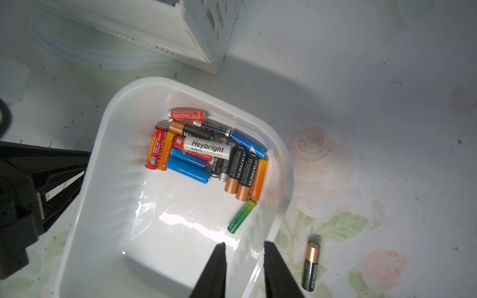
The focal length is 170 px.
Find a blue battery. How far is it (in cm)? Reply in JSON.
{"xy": [176, 165], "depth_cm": 18.9}
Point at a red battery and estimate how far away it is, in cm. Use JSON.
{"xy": [156, 146], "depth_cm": 19.0}
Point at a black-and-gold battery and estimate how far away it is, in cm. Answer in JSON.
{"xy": [310, 268], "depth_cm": 18.4}
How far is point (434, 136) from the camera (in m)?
0.174
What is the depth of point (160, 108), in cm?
17.7
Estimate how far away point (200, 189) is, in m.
0.203
